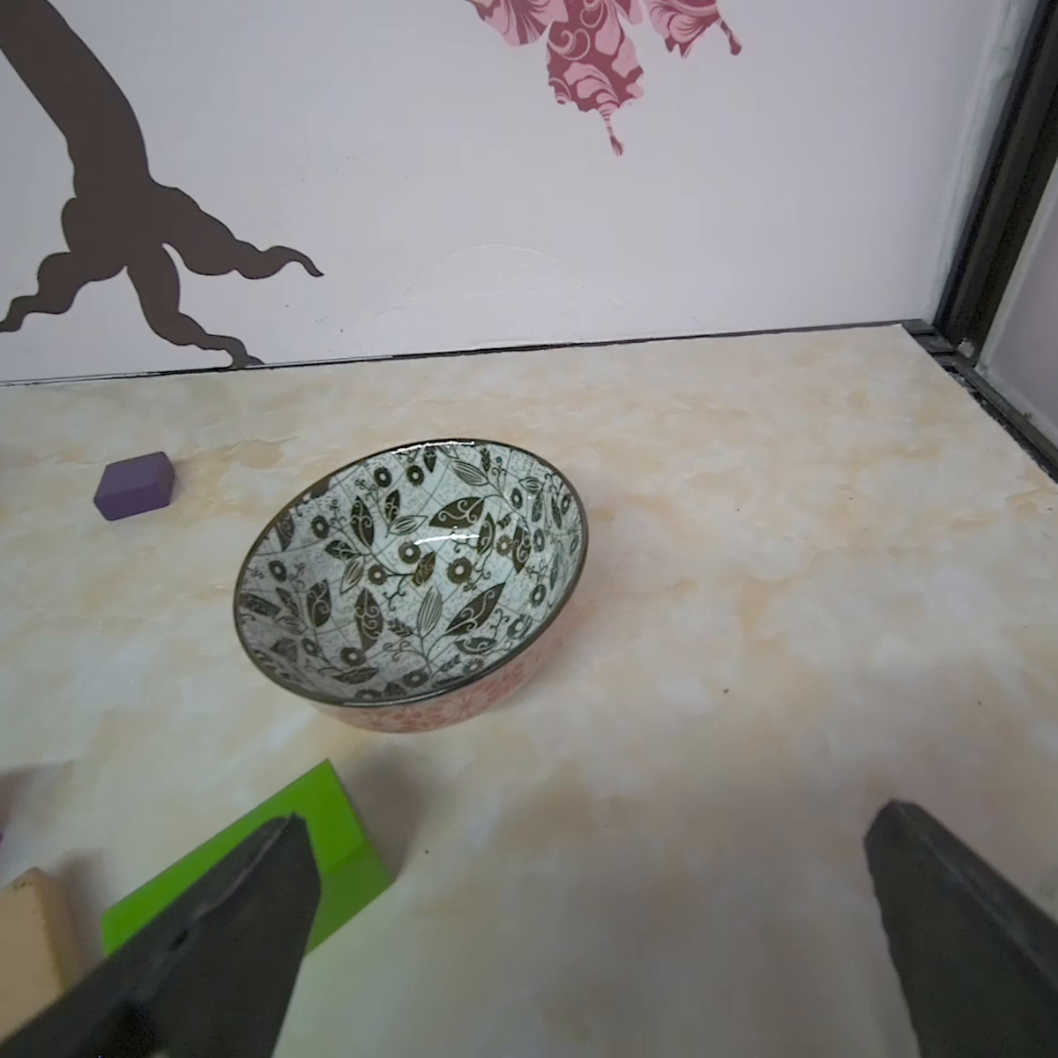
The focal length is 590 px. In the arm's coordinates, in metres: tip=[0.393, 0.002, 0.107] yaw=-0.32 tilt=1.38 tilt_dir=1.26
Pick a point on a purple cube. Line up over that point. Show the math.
Purple cube: at (135, 487)
Spot straight below the gripper: (615, 1040)
Offset right in the picture: about -0.250 m
Offset up in the picture: about 0.210 m
Picture right, in the arm's axes = (cos(yaw), sin(yaw)) = (cos(-0.32), sin(-0.32)) = (0.949, -0.315)
Picture up, in the arm's axes = (-sin(yaw), cos(yaw)) = (0.315, 0.949)
Move = offset right * picture right + offset up * picture up = -0.250 * (0.949, -0.315) + 0.210 * (0.315, 0.949) = (-0.171, 0.278) m
New position = tip + move = (0.393, 0.002) + (-0.171, 0.278) = (0.222, 0.280) m
Distance to move = sqrt((-0.171)^2 + 0.278^2) = 0.326 m
Lined up to begin with (within 0.02 m)? 0.326 >= 0.02, so no
